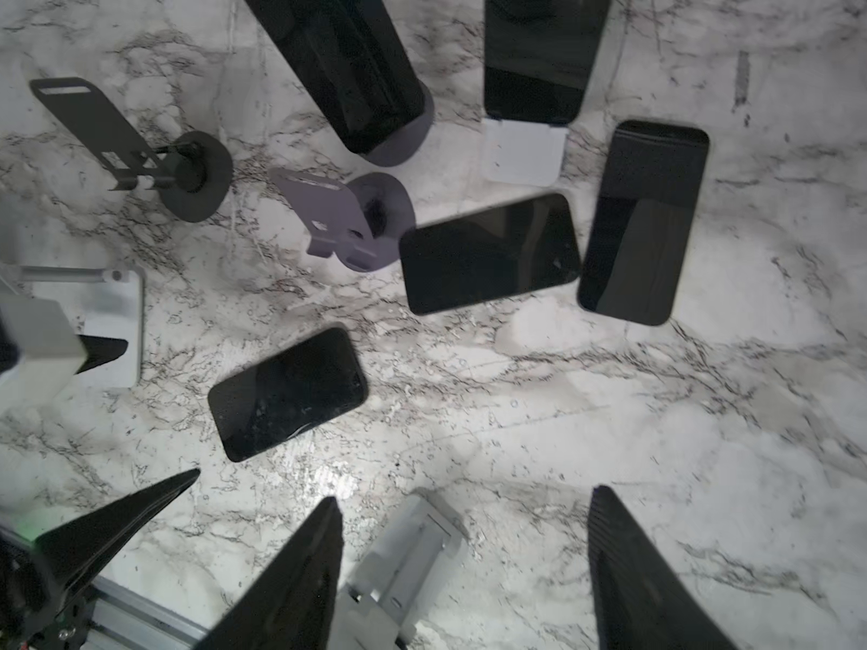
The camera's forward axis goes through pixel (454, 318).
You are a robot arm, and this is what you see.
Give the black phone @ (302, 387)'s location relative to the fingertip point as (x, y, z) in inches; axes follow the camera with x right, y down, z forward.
(-5.0, 0.5, 9.3)

